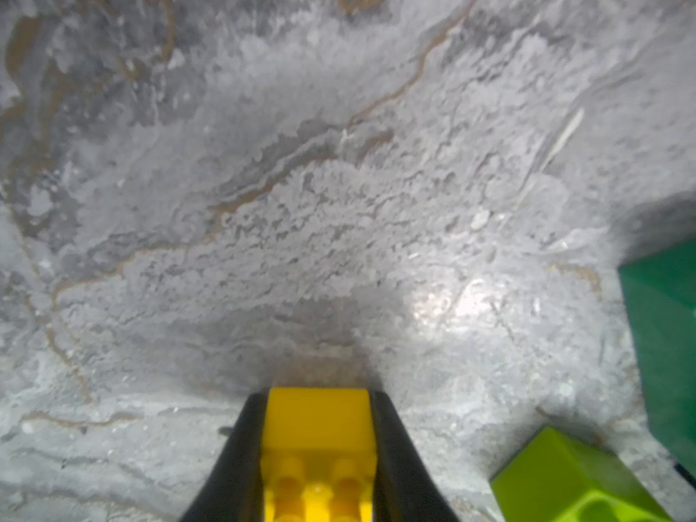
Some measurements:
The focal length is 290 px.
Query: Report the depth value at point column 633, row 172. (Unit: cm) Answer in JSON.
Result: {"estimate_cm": 7.8}
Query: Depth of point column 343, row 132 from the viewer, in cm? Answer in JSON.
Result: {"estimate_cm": 7.0}
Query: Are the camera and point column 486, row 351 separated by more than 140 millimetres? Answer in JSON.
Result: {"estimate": false}
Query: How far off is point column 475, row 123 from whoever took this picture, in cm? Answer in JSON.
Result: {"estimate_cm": 7.1}
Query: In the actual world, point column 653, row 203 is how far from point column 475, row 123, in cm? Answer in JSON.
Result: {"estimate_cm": 5.0}
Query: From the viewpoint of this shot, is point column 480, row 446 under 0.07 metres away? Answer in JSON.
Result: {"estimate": false}
